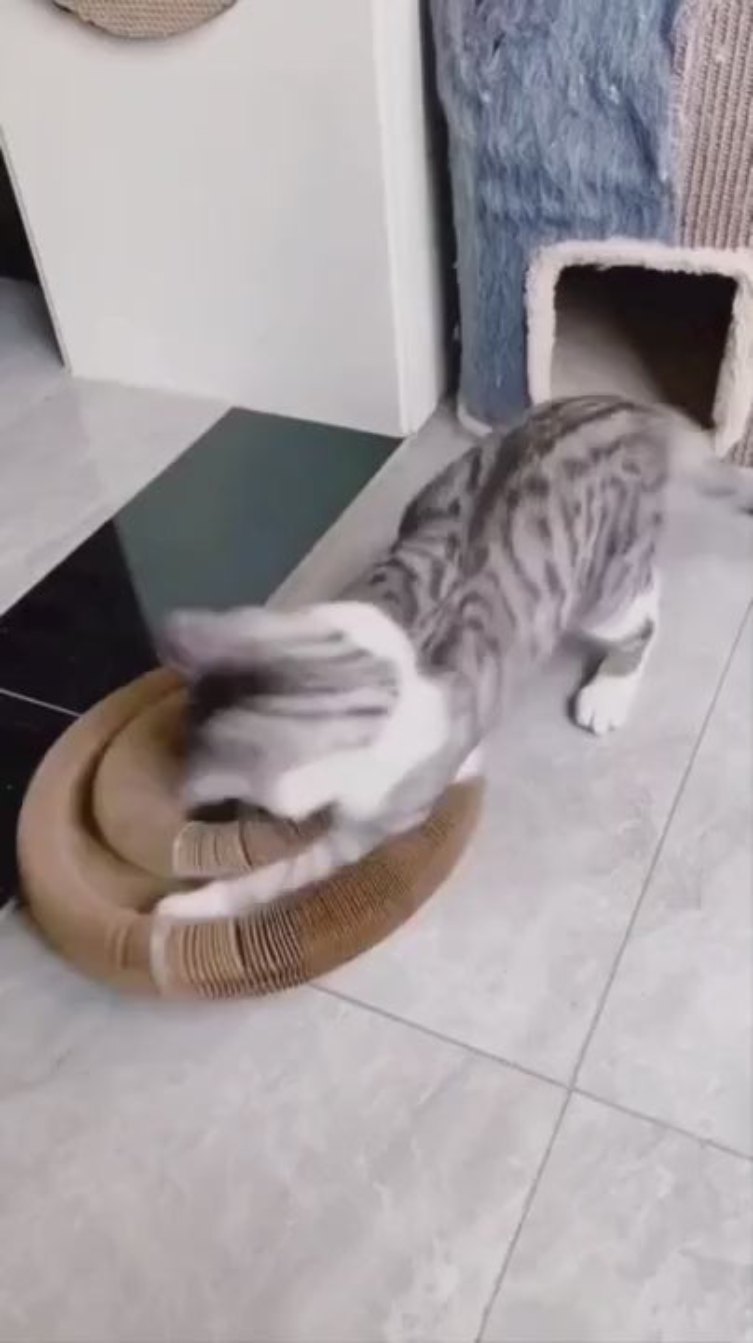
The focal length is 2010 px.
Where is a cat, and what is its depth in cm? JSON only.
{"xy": [437, 636], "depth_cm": 110.3}
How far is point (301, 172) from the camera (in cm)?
139.6
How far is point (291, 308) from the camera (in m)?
1.484
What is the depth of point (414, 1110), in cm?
106.5
